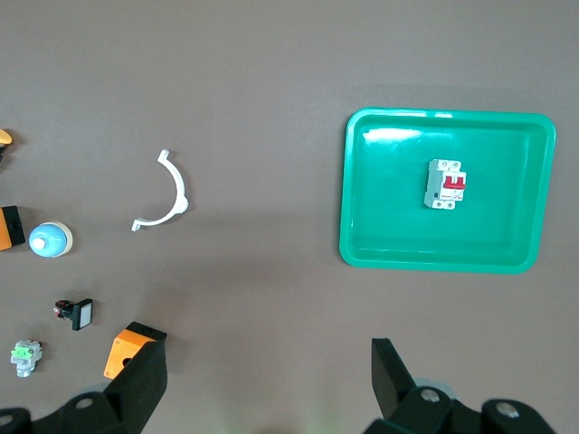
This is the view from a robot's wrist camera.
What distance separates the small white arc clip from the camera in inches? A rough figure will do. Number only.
24
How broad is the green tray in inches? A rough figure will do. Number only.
13
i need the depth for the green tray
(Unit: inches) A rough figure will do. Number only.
24
